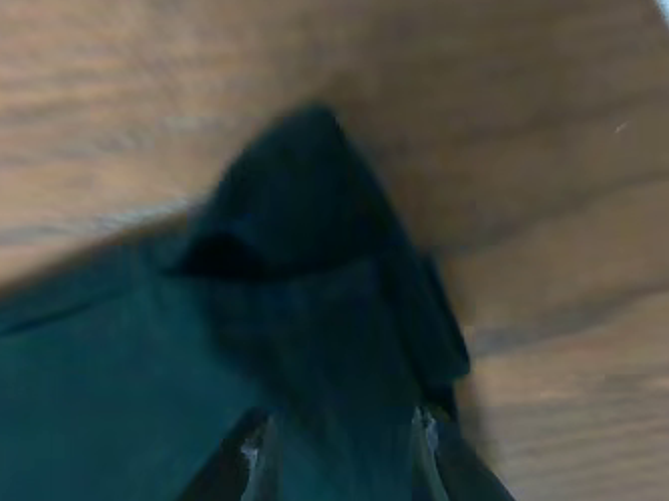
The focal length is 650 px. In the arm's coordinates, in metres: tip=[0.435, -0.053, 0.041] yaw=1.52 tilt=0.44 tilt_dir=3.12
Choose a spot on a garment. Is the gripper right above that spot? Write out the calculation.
Garment: pixel (171, 421)
Where the gripper would land: (345, 374)
Error right in the image: about -0.040 m
Error up in the image: about -0.012 m
Image right, in the arm's axes = (cos(yaw), sin(yaw)) = (cos(1.52), sin(1.52)) = (0.051, 0.999)
Image up, in the arm's axes = (-sin(yaw), cos(yaw)) = (-0.999, 0.051)
Move = error right * image right + error up * image up = -0.040 * (0.051, 0.999) + (-0.012) * (-0.999, 0.051) = (0.010, -0.041) m
Goal = tip + move = (0.435, -0.053) + (0.010, -0.041) = (0.445, -0.094) m
Length of the move = sqrt(0.010^2 + (-0.041)^2) = 0.042 m
Lined up (within 0.02 m)? 0.042 >= 0.02, so no
